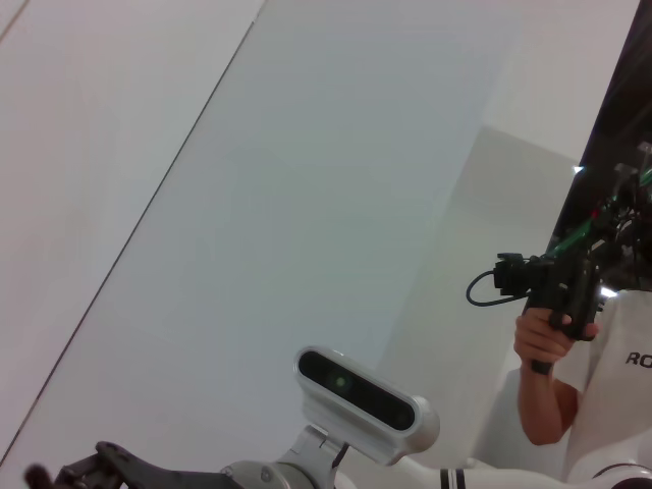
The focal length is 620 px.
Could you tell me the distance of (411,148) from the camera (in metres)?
0.931

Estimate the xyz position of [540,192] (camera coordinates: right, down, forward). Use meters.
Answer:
(0.718, -0.182, 2.027)

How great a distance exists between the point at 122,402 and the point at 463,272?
133.2 cm

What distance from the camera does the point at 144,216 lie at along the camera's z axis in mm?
876

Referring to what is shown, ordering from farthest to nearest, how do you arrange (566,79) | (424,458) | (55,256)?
(566,79), (424,458), (55,256)

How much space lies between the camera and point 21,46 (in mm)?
537

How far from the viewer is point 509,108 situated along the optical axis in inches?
78.92

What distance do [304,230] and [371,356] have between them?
0.200 metres

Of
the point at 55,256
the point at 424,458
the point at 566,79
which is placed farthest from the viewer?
the point at 566,79

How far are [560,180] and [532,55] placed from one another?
16.66 inches

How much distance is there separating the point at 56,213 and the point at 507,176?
1.632m

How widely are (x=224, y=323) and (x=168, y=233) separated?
5.93 inches

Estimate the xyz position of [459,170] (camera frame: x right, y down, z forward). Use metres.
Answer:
(0.210, -0.116, 0.930)

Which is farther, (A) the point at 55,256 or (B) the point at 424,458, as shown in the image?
(B) the point at 424,458

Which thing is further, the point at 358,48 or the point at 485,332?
the point at 485,332

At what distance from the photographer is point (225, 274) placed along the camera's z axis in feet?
2.827

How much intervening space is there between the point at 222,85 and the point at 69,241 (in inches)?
13.70

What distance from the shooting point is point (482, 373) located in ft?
6.097

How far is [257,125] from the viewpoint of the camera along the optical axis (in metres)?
0.923

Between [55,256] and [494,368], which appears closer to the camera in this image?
[55,256]

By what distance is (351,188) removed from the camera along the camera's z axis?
0.907 metres

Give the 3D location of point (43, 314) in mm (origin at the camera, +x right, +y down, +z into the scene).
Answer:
(-325, 78, 739)

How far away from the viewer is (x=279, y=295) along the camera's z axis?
85.8 centimetres
